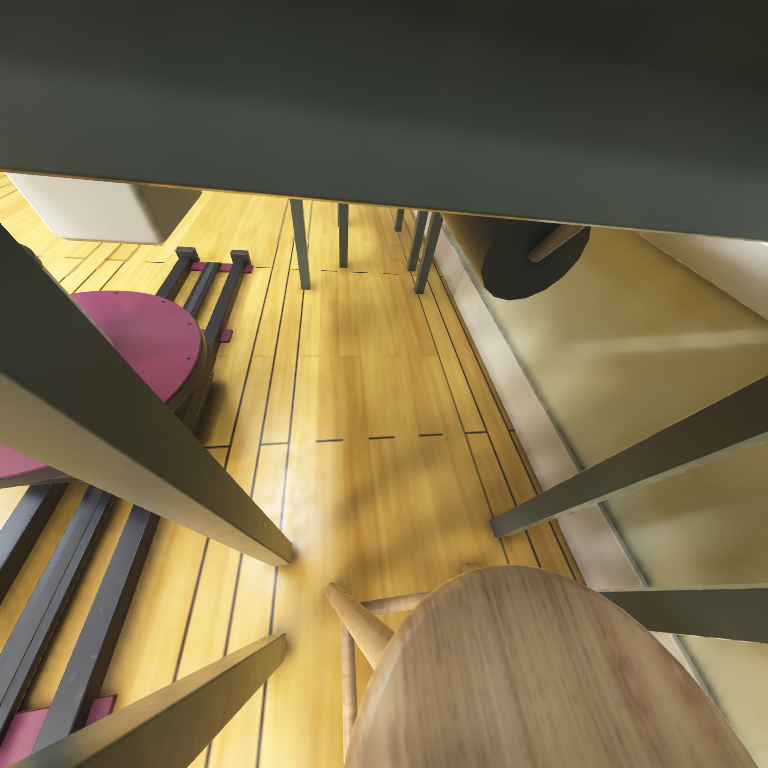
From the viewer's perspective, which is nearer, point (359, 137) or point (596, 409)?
point (359, 137)

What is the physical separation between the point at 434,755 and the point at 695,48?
12.67 inches

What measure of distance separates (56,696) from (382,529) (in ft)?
1.857

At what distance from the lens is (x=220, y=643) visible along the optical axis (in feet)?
1.638

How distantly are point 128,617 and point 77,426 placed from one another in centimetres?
67.0

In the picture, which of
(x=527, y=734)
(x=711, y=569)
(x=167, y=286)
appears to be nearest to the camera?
(x=527, y=734)

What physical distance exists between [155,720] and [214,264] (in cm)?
139.3

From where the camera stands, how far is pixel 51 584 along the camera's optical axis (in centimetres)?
50.0

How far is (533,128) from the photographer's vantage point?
0.059m

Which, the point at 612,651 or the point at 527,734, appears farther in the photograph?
the point at 612,651

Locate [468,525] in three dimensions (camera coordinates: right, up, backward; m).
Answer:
(0.212, -0.354, -0.678)

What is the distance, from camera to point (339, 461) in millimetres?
738

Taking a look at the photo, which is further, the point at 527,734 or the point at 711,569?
the point at 711,569

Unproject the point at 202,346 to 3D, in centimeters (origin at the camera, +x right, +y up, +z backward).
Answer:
(-40.4, 8.4, -60.4)

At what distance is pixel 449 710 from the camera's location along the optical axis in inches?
7.19

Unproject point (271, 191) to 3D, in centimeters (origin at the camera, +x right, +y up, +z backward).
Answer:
(-2.6, 4.4, -6.2)

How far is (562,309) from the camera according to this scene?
0.695 m

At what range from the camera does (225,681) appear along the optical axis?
246 millimetres

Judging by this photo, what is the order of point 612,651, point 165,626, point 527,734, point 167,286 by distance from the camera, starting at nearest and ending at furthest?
point 527,734
point 612,651
point 165,626
point 167,286

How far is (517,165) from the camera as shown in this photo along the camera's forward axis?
2.51 inches

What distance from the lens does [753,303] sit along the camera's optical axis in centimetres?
35.8

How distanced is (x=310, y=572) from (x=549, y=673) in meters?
0.509

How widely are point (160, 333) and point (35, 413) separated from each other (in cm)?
62.7
